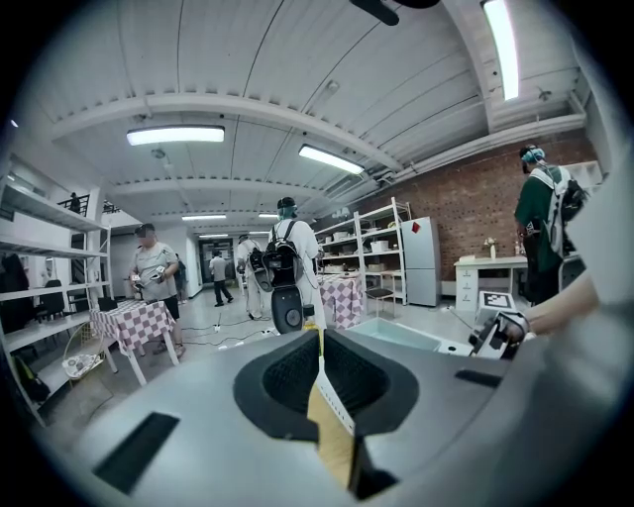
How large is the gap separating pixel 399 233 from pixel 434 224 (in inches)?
26.49

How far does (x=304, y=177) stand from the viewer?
10.822 feet

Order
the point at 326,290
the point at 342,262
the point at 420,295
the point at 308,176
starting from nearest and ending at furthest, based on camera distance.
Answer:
the point at 326,290 → the point at 420,295 → the point at 308,176 → the point at 342,262

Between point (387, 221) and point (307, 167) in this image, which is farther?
point (387, 221)

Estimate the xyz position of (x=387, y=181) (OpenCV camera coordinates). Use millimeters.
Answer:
(1520, -1640, 2949)

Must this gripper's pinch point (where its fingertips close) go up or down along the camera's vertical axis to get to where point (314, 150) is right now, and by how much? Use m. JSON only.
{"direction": "up", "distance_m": 1.523}

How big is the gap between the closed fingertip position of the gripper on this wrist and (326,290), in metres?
1.514

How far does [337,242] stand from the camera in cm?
409.1

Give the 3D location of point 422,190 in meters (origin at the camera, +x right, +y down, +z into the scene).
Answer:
(2.165, -1.360, 2.621)

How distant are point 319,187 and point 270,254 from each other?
10.851 feet

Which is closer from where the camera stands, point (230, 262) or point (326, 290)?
point (326, 290)

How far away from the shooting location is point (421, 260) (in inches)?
89.80

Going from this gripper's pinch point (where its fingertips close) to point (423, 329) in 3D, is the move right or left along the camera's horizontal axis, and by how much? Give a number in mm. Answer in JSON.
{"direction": "right", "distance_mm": 1391}

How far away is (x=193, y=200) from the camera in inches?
124.99

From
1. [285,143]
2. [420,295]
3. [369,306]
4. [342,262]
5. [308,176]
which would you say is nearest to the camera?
[285,143]

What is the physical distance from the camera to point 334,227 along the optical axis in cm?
401.0

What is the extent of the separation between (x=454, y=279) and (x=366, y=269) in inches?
75.24

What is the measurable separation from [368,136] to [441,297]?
331.7 centimetres

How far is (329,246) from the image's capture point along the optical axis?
4.990 meters

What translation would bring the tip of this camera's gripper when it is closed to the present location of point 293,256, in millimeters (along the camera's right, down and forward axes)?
(-230, -36, 1147)

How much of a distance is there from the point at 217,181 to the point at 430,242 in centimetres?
431.6

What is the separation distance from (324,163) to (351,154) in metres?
0.577

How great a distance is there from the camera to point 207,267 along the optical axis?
16.007ft

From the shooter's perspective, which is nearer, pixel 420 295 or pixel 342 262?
pixel 420 295

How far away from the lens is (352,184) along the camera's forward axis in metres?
3.396

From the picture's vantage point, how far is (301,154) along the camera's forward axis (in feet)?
6.206

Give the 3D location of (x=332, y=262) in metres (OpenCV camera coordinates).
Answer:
(0.434, 0.274, 5.052)
